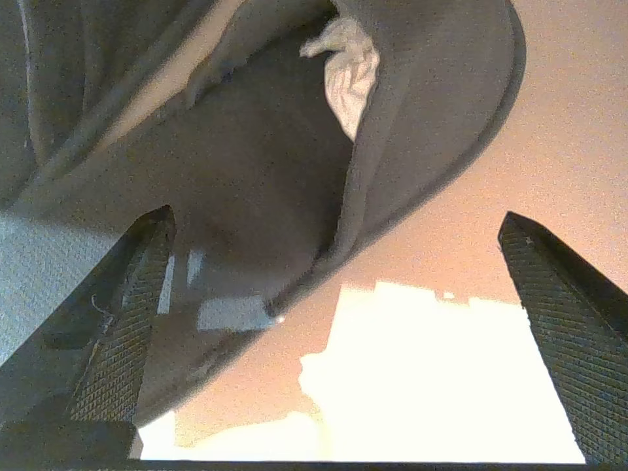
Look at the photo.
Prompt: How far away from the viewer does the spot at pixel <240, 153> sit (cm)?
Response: Roughly 19.1 centimetres

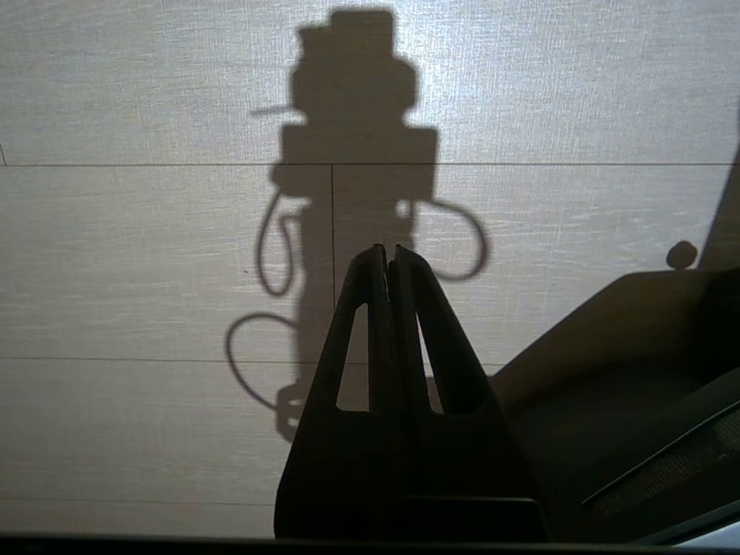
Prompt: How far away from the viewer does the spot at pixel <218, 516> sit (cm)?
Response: Roughly 58.8 centimetres

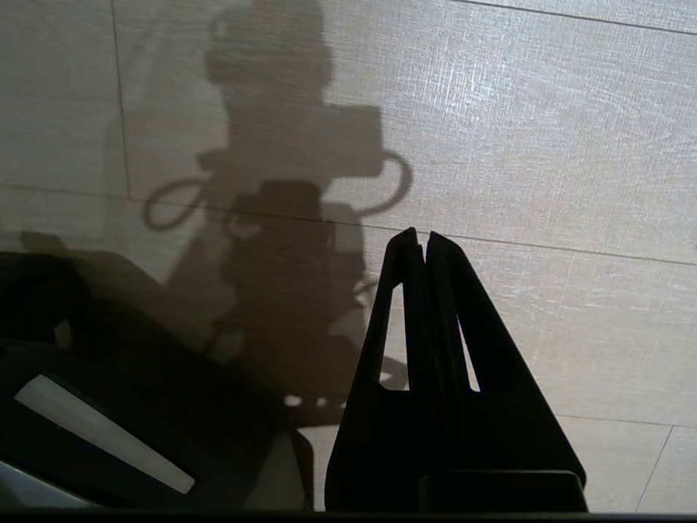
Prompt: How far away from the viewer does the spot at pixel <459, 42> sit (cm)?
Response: Roughly 38.1 centimetres

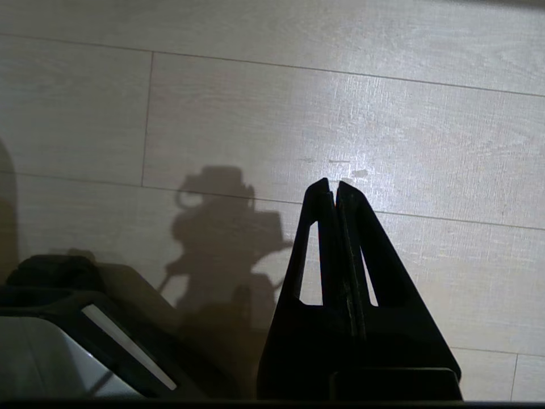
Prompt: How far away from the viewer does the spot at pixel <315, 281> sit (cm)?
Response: Roughly 55.2 centimetres

